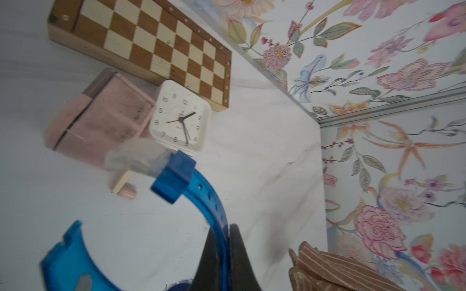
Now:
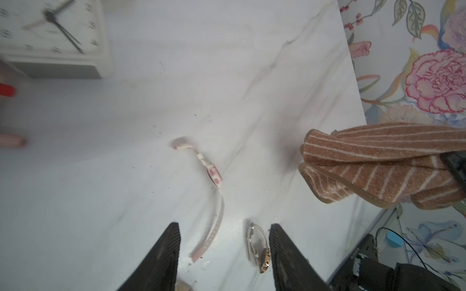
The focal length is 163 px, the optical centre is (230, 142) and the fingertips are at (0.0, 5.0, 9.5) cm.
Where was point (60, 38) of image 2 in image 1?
[180, 132]
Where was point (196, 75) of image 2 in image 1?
[234, 170]
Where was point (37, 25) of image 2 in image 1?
[173, 122]
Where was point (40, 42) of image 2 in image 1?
[170, 132]
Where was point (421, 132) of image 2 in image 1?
[379, 280]
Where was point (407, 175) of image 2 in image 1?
out of view
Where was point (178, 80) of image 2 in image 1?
[224, 171]
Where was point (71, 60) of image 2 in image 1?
[180, 146]
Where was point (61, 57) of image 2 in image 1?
[176, 144]
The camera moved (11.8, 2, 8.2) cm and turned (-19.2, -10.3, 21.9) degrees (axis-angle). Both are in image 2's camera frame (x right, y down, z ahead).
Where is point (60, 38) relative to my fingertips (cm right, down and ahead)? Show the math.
Same point in image 1: (180, 132)
Lens distortion: small
Without the rotation = (180, 132) rotated by (19.2, 10.3, -21.9) degrees = (198, 92)
Shift in x = 198 - 60 = 138 px
Pixels from centre = 198 - 230 = -32 px
Depth = (focal length × move right - pixels from centre × move ahead) / shift = (163 × 11.8 - (-32) × 8.2) / 138 = (1923.4 - (-262.4)) / 138 = 2185.8 / 138 = 15.8 cm
Right of the camera ≈ -16.6 cm
Down from the camera ≈ -9.4 cm
Offset = (right, down, depth) - fingertips = (-16.6, -9.4, 15.8) - (0.0, 5.0, 9.5) = (-16.6, -14.4, 6.3) cm
Would the fingertips close on that exact spot? no
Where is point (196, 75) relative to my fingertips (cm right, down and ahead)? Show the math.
Same point in image 1: (234, 170)
Lens distortion: small
Without the rotation = (234, 170) rotated by (19.2, 10.3, -21.9) degrees = (263, 107)
Shift in x = 263 - 196 = 67 px
Pixels from centre = 263 - 230 = 33 px
Depth = (focal length × move right - pixels from centre × move ahead) / shift = (163 × 11.8 - 33 × 8.2) / 67 = (1923.4 - 270.6) / 67 = 1652.8 / 67 = 24.7 cm
Right of the camera ≈ -5.1 cm
Down from the camera ≈ -9.4 cm
Offset = (right, down, depth) - fingertips = (-5.1, -9.4, 24.7) - (0.0, 5.0, 9.5) = (-5.1, -14.4, 15.2) cm
Would the fingertips close on that exact spot? no
